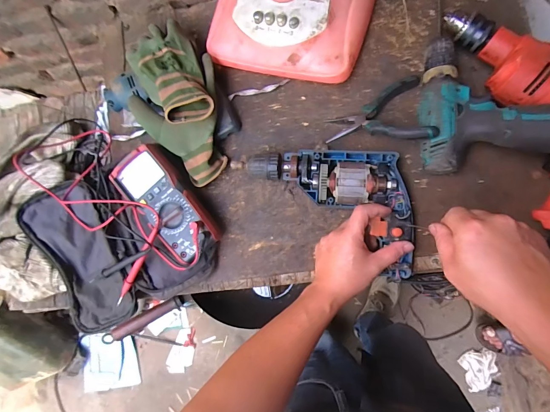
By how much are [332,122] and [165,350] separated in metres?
1.262

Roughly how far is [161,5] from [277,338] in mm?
723

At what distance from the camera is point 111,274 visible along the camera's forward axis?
498 mm

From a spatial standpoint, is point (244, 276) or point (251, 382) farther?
point (244, 276)

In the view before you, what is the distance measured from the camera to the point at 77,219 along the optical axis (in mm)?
501

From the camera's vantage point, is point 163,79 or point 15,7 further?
point 15,7

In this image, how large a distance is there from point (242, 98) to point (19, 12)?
0.548 m

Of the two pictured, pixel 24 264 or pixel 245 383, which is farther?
pixel 24 264

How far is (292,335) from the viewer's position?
368 mm

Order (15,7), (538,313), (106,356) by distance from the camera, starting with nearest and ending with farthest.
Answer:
(538,313) → (15,7) → (106,356)

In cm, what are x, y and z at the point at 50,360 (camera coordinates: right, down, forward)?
(-91.3, 62.8, 129.2)

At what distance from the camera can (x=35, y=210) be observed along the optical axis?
1.584ft

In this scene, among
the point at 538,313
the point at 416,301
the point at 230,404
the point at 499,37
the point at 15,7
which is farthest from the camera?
the point at 416,301

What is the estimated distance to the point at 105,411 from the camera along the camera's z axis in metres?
1.367

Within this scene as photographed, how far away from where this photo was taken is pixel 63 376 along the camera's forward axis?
1.371 m

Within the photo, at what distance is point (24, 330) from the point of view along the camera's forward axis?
1.192 meters

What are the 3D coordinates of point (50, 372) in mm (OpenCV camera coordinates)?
(-933, 692, 1323)

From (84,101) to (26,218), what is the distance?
0.225 m

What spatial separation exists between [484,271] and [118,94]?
54.6 cm

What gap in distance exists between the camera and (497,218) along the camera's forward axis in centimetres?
28.4

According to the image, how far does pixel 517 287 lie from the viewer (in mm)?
255

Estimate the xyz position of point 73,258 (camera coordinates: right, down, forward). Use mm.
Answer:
(-317, 83, 501)

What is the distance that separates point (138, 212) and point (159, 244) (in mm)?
59
